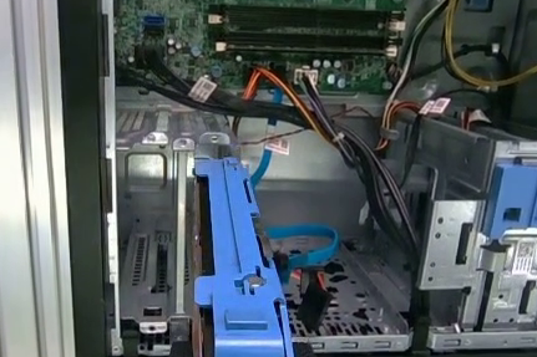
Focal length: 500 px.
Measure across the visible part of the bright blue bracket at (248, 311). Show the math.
Real span ≈ 2.1 cm
Edges: (213, 315), (286, 308)
Apparent span = sqrt((286 - 213)^2 + (315 - 308)^2) = 73 px
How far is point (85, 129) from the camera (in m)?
0.26
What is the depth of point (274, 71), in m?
0.41
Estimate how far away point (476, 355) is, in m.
0.32
